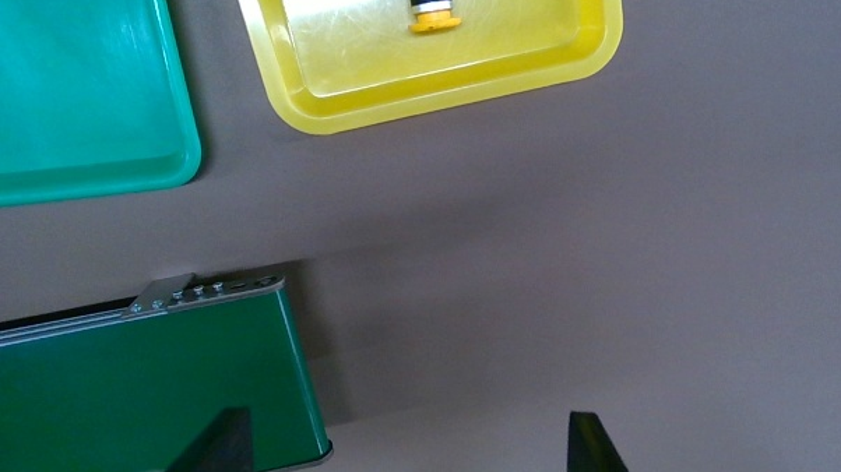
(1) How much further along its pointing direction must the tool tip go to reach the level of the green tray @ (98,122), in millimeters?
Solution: Close to 253 mm.
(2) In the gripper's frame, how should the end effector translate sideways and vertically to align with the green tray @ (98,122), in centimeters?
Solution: Shift 25 cm to the left and 11 cm up.
